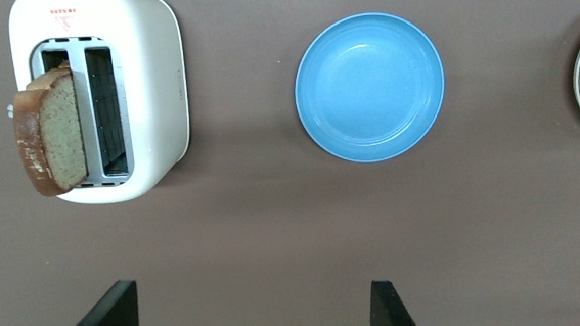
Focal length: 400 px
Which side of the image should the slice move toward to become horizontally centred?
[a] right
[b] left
[a] right
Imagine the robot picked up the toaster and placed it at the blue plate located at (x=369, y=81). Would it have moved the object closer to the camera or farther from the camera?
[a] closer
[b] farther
[b] farther
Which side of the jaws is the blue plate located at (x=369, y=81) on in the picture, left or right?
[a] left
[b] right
[b] right
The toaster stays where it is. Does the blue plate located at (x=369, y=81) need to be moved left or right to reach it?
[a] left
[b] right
[a] left
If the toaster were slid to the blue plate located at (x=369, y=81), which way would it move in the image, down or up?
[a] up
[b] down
[b] down
